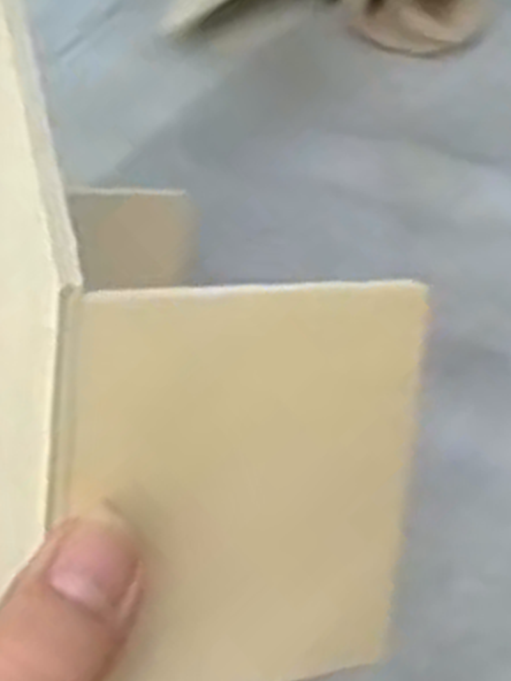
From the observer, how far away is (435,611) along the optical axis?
369 mm

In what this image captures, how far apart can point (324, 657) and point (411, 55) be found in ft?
0.773

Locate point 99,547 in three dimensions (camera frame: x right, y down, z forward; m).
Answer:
(-0.027, 0.036, 0.215)

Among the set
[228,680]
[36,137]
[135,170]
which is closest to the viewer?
[36,137]

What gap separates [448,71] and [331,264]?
83mm

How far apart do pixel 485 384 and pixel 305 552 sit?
156mm

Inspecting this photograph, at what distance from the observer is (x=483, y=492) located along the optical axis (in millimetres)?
377

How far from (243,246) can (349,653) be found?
0.176 metres

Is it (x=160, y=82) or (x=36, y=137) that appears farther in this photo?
(x=160, y=82)

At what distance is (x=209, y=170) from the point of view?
41.1 cm

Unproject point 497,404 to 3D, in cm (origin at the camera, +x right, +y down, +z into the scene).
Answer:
(7.8, 2.0, 38.5)

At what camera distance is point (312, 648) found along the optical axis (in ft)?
0.830

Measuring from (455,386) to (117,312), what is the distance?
7.64 inches

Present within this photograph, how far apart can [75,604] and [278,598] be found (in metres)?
0.052

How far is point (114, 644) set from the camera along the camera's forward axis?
0.213 metres

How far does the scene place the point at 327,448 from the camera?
243 mm

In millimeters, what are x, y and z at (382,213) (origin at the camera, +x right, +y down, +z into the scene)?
(43, -43, 403)

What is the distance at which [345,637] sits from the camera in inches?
10.07

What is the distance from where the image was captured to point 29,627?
8.19 inches

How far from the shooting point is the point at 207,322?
224 mm

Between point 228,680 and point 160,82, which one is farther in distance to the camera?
point 160,82

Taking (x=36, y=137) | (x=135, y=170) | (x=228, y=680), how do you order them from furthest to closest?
1. (x=135, y=170)
2. (x=228, y=680)
3. (x=36, y=137)
